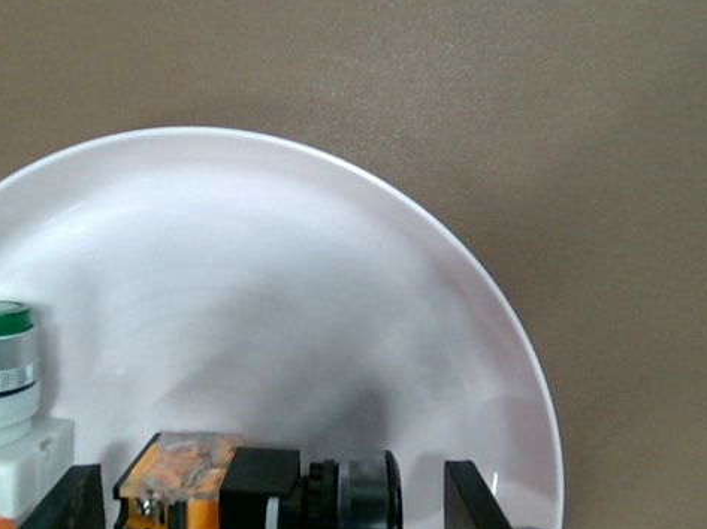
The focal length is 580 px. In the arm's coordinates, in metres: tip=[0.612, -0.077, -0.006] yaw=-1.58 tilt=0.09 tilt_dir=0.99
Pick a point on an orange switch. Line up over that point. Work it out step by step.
Orange switch: at (256, 520)
Spot straight below the gripper: (273, 472)
Gap right in the image: about 0.001 m
Gap up in the image: about 0.002 m
Image right, in the arm's axes = (cos(yaw), sin(yaw)) = (cos(-1.58), sin(-1.58)) = (-0.009, -1.000)
Image up, in the arm's axes = (-sin(yaw), cos(yaw)) = (1.000, -0.009)
Move = gap right * image right + gap up * image up = 0.001 * (-0.009, -1.000) + 0.002 * (1.000, -0.009) = (0.002, -0.001) m
Target = tip + move = (0.612, -0.077) + (0.002, -0.001) = (0.614, -0.078) m
Length of the move = sqrt(0.002^2 + (-0.001)^2) = 0.002 m
Lined up before the move (within 0.02 m)? 0.002 < 0.02, so yes
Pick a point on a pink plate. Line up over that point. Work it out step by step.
Pink plate: at (277, 277)
Spot straight below the gripper: (273, 472)
Gap right in the image: about 0.002 m
Gap up in the image: about 0.055 m
Image right, in the arm's axes = (cos(yaw), sin(yaw)) = (cos(-1.58), sin(-1.58)) = (-0.009, -1.000)
Image up, in the arm's axes = (-sin(yaw), cos(yaw)) = (1.000, -0.009)
Move = gap right * image right + gap up * image up = 0.002 * (-0.009, -1.000) + 0.055 * (1.000, -0.009) = (0.055, -0.002) m
Target = tip + move = (0.612, -0.077) + (0.055, -0.002) = (0.667, -0.079) m
Length of the move = sqrt(0.055^2 + (-0.002)^2) = 0.055 m
Lined up before the move (within 0.02 m)? 0.055 >= 0.02, so no
